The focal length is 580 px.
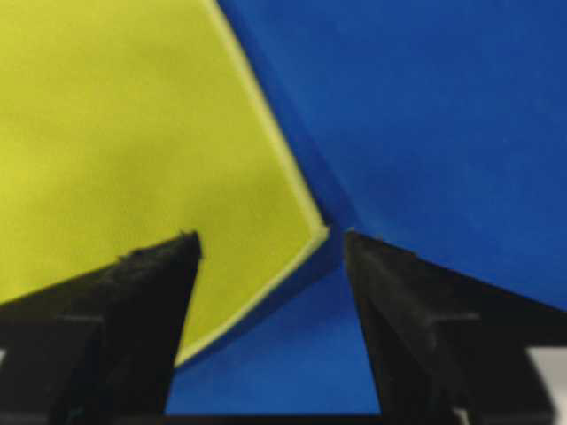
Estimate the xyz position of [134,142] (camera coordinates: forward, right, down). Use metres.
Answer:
(0.281, -0.071, -0.038)

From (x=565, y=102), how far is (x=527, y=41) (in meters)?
0.038

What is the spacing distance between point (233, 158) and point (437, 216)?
0.098 meters

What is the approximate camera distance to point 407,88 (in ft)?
0.928

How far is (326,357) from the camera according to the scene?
24.4 cm

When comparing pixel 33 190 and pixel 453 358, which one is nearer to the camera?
pixel 453 358

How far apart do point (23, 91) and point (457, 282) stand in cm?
26.1

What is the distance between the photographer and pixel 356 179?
269mm

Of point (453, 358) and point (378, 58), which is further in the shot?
point (378, 58)

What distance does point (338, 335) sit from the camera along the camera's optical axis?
24.7cm

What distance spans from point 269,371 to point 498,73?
0.591 ft

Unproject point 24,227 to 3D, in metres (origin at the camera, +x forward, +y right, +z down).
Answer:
(0.267, -0.118, 0.003)

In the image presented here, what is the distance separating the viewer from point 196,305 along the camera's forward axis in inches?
9.95

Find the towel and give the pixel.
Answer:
[133, 133]

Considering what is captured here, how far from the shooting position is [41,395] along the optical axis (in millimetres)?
77

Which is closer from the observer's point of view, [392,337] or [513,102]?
[392,337]

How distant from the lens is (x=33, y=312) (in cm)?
8.6

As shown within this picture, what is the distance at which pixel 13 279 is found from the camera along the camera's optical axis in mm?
257
